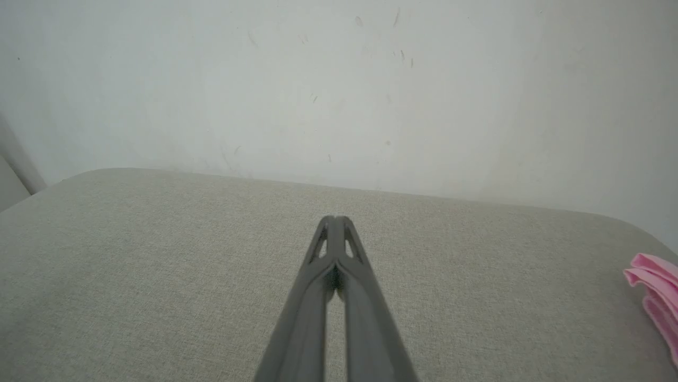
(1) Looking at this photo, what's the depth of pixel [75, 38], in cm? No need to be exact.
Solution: Pixel [75, 38] has a depth from the camera of 54cm.
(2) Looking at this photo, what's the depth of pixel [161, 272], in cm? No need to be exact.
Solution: Pixel [161, 272] has a depth from the camera of 27cm.
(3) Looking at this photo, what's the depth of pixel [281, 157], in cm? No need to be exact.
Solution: Pixel [281, 157] has a depth from the camera of 61cm.
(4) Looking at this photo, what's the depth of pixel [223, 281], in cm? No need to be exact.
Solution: Pixel [223, 281] has a depth from the camera of 26cm.
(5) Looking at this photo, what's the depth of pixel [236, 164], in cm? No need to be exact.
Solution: Pixel [236, 164] has a depth from the camera of 64cm.
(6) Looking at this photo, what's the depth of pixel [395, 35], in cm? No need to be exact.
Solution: Pixel [395, 35] has a depth from the camera of 44cm.
